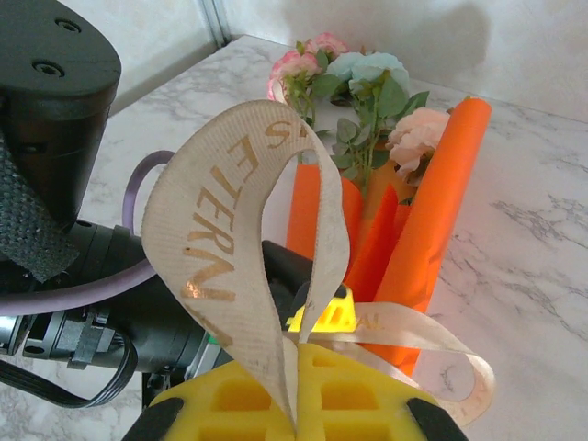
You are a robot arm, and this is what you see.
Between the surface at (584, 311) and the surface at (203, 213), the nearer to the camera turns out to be the surface at (203, 213).
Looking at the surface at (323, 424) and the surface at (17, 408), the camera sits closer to the surface at (323, 424).
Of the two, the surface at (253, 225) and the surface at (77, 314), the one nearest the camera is the surface at (253, 225).
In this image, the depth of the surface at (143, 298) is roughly 13.7 centimeters.
